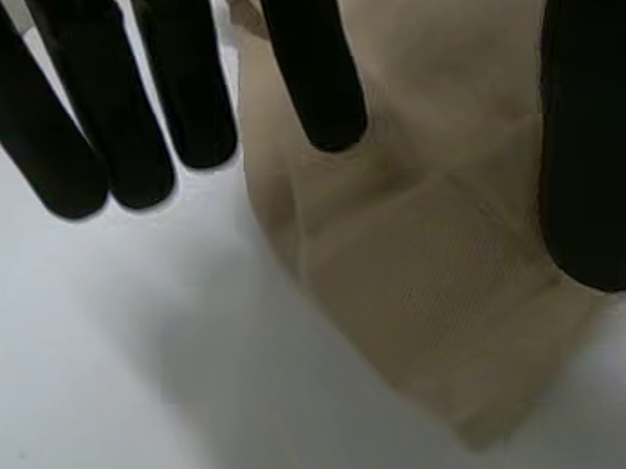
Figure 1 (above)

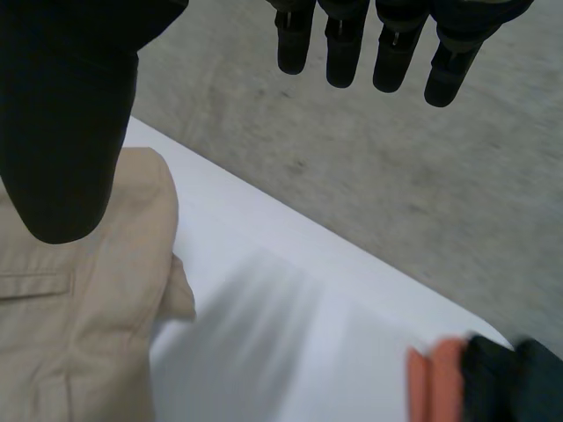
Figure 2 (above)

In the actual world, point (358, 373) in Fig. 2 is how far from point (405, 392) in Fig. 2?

Approximately 2.1 inches.

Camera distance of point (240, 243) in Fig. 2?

Maybe 17.3 inches.

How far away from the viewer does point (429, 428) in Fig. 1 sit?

About 6.5 inches.

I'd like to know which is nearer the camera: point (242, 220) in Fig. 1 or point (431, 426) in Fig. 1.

Point (431, 426) in Fig. 1 is in front.

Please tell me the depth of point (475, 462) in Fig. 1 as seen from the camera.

I'd estimate 6.2 inches.

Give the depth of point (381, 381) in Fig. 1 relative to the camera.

That's 7.0 inches.

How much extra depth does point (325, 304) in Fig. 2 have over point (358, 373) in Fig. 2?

Close to 3.0 inches.

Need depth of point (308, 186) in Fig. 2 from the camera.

23.8 inches from the camera.

